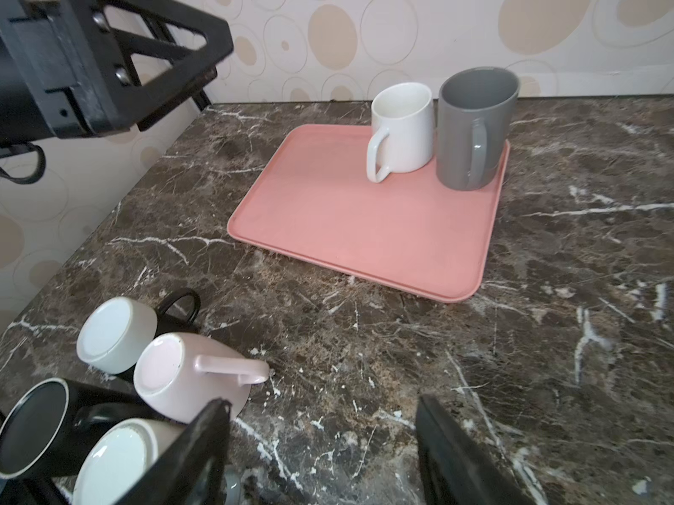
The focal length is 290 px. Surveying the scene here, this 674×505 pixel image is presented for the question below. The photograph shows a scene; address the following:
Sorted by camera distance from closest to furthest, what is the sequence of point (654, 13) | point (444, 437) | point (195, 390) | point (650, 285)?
point (444, 437) < point (195, 390) < point (650, 285) < point (654, 13)

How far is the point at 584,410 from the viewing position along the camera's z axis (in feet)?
0.822

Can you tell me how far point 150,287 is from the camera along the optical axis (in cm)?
44.8

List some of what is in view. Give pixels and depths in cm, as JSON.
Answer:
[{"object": "overturned pink mug", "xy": [175, 376], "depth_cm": 24.2}]

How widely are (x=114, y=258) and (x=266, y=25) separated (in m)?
0.531

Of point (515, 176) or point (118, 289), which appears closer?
point (515, 176)

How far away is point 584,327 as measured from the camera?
0.282m

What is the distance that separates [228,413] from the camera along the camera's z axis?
95 mm

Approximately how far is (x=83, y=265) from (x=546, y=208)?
766 mm

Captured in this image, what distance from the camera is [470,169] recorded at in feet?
1.178

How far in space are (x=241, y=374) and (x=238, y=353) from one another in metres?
0.054

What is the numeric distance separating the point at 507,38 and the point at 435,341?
454mm

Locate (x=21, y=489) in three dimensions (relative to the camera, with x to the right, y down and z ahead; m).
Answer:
(-0.371, 0.261, 0.316)

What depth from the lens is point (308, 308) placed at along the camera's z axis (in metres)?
0.362

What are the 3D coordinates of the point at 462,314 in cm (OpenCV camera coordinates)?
(13.4, 6.3, 31.4)

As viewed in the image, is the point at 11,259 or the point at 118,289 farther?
the point at 11,259

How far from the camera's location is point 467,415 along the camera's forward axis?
0.266 metres

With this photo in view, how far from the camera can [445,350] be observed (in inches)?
11.78
